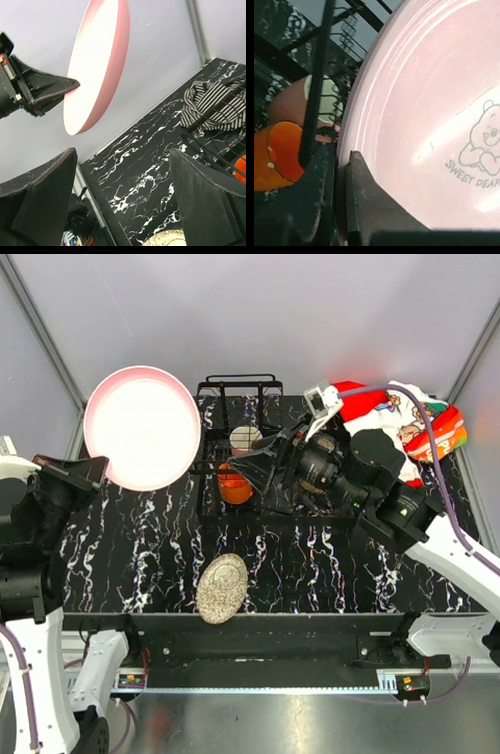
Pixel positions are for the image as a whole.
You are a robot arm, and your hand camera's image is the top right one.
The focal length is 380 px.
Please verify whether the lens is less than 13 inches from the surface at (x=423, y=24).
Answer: yes
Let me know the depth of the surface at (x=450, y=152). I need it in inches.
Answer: 7.1 inches
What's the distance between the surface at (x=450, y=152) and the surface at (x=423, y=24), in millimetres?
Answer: 64 millimetres
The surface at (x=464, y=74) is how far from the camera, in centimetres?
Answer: 17.1 centimetres
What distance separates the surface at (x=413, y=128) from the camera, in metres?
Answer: 0.162 metres
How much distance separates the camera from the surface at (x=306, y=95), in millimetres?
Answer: 546 millimetres
